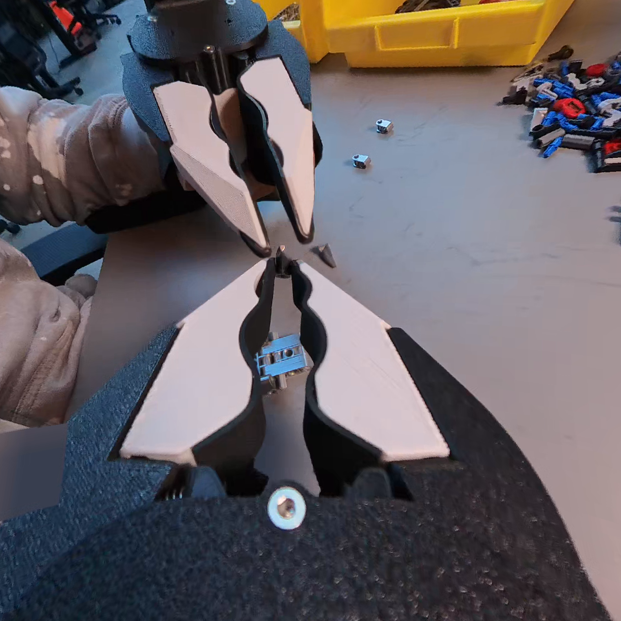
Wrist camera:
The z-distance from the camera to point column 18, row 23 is 3.225 metres.
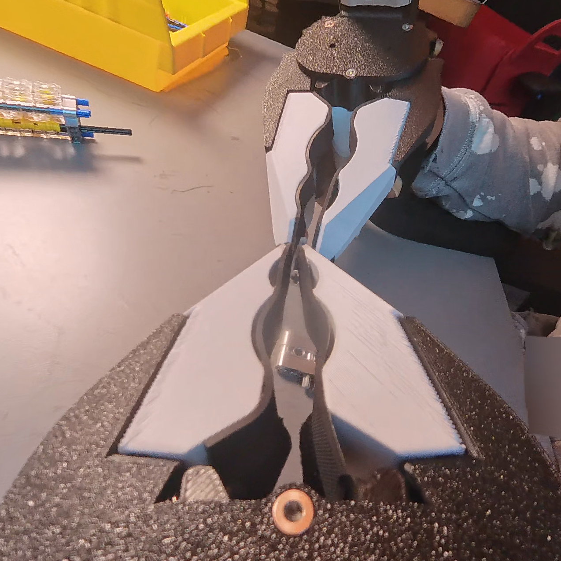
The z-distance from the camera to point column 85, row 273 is 0.220 metres.
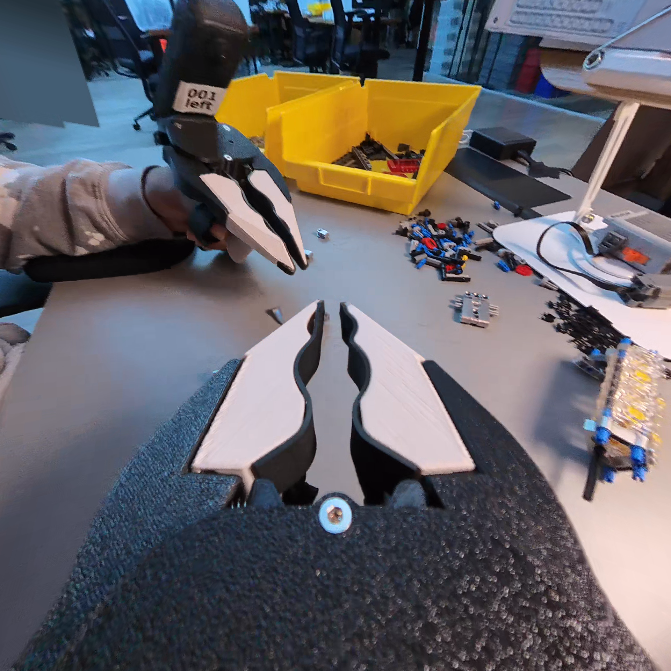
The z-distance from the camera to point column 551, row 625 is 0.040 metres.
